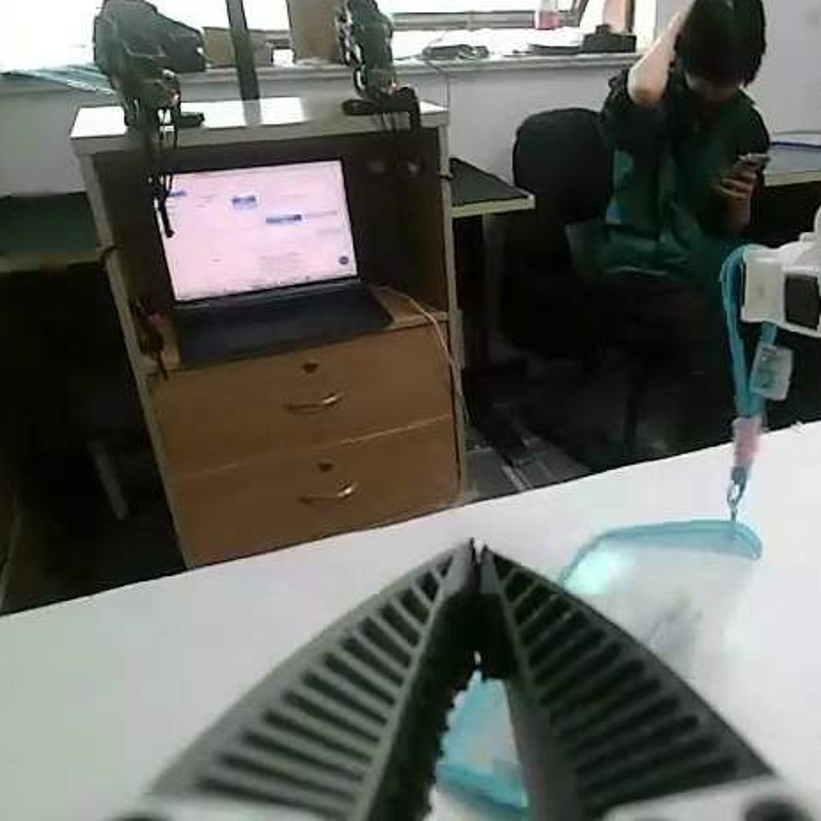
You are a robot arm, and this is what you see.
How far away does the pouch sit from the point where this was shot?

58.7 centimeters.

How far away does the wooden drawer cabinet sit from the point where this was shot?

154.1 centimeters.

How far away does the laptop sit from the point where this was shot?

158.6 centimeters.

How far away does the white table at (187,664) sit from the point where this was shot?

54.4 centimeters.

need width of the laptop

36.1 centimeters.

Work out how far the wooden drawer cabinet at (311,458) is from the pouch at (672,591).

108.4 centimeters.

